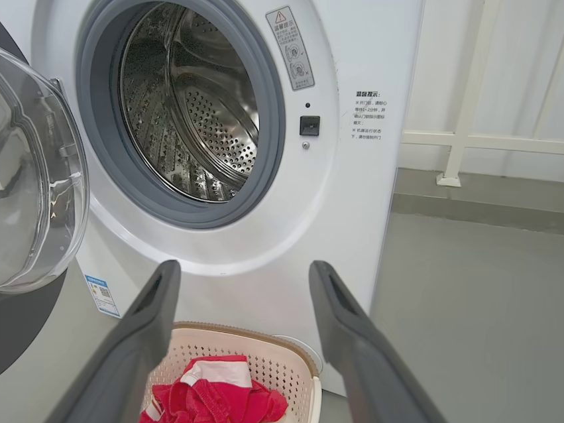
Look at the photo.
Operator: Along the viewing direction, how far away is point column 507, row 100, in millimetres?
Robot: 1285 millimetres
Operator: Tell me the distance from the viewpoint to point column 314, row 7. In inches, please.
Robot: 13.9 inches
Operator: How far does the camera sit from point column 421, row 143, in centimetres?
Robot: 135.6 centimetres
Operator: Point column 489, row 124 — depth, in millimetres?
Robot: 1330 millimetres
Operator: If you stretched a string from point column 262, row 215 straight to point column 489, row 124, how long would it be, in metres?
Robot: 1.188 metres
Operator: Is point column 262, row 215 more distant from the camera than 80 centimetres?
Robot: no
